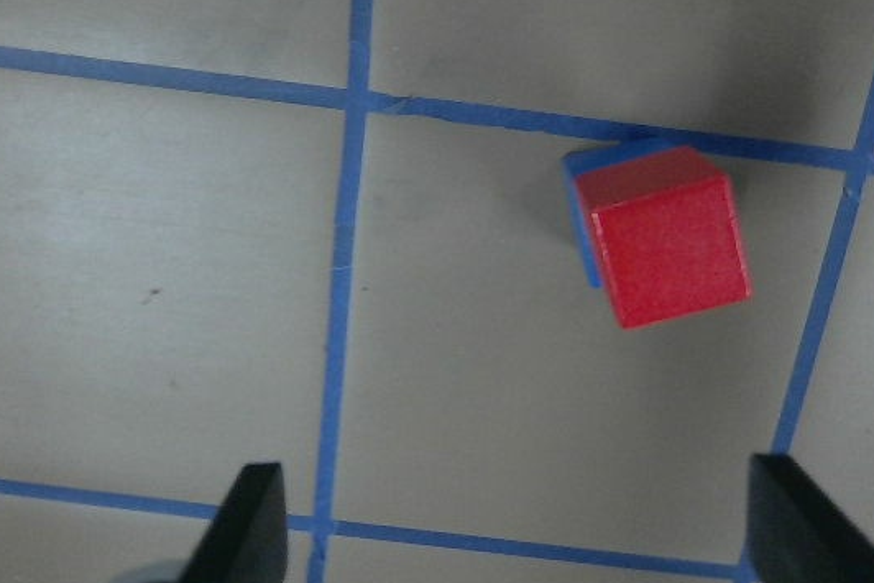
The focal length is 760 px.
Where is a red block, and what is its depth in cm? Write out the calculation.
Location: (657, 209)
Opposite edges: (595, 252), (735, 217)
Size in pixels = √((735 - 595)² + (252 - 217)²) = 144 px
True size ≈ 5.0 cm
Distance from the camera = focal length · true size / size in pixels = 760 · 5.0 / 144 = 26.4 cm
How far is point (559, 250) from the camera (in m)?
0.37
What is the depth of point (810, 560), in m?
0.12
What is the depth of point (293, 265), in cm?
37.7
